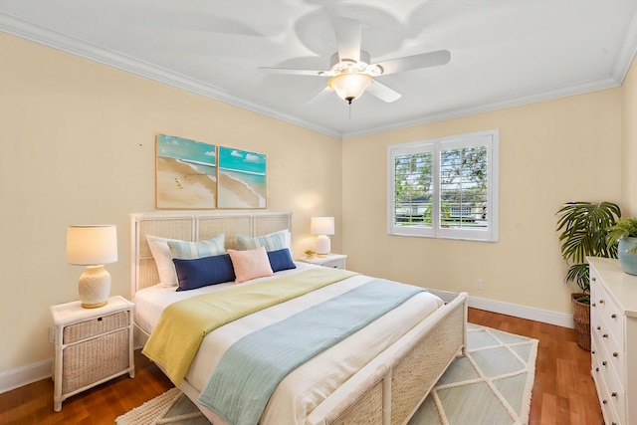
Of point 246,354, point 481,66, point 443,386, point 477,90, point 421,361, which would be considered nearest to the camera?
point 246,354

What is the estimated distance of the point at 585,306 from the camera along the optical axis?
2.77 metres

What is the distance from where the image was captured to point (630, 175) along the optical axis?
2.57 meters

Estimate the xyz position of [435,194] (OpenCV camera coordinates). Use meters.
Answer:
(1.64, -0.25, 4.11)

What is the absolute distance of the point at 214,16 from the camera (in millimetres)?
2033

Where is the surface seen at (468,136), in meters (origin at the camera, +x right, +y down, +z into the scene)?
(1.95, -0.99, 3.83)

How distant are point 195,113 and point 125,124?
2.30 feet

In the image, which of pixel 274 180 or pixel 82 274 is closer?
pixel 82 274

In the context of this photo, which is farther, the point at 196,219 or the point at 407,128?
the point at 407,128

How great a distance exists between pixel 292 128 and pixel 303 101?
70cm

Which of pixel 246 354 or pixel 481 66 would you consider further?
pixel 481 66

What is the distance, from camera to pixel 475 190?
377 centimetres

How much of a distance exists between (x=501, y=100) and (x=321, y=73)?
263cm

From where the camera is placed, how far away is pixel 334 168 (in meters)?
5.00

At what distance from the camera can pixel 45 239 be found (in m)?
2.26

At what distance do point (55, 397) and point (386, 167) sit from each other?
14.2 feet

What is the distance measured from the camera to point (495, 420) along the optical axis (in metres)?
1.85

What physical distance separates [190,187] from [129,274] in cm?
100

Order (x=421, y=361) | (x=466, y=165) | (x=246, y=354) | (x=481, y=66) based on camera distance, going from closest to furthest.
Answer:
(x=246, y=354)
(x=421, y=361)
(x=481, y=66)
(x=466, y=165)

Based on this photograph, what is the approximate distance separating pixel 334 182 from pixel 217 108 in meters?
2.30

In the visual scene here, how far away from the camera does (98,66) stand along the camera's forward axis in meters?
2.49

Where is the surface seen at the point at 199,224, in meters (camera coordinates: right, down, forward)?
(-1.28, 0.13, 3.15)

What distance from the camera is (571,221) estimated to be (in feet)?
9.62
